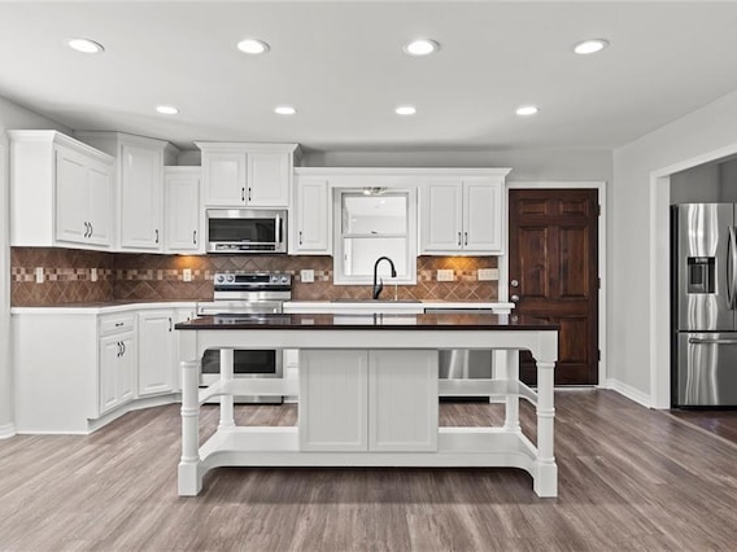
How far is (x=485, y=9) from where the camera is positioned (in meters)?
2.47

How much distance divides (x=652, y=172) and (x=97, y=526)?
16.0ft

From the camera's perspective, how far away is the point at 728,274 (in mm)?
4360

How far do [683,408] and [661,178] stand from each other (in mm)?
2045

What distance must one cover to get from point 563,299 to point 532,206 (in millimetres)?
1034

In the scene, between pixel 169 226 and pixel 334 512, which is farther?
pixel 169 226

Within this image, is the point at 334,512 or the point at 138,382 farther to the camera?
the point at 138,382

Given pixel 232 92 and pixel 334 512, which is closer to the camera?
pixel 334 512

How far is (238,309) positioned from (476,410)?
2423 mm

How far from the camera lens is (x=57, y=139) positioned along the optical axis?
3.89m

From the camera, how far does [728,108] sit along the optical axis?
3.66 meters

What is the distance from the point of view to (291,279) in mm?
5389

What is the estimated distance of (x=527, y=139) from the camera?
492 centimetres

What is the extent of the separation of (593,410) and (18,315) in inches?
185

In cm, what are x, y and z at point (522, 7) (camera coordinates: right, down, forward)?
(73, -128, 245)

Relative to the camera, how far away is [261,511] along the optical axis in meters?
2.61

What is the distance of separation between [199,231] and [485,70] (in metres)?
3.13

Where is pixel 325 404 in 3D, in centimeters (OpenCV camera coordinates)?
(-25, 74, 296)

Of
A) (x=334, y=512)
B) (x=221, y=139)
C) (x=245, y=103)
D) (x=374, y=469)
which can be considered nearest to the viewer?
(x=334, y=512)

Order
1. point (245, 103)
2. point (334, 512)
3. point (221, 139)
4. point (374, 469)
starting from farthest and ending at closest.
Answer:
1. point (221, 139)
2. point (245, 103)
3. point (374, 469)
4. point (334, 512)

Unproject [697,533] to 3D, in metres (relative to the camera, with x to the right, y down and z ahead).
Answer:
(1.52, 1.19, 2.37)

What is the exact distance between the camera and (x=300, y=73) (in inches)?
130

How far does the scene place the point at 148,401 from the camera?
15.3 ft
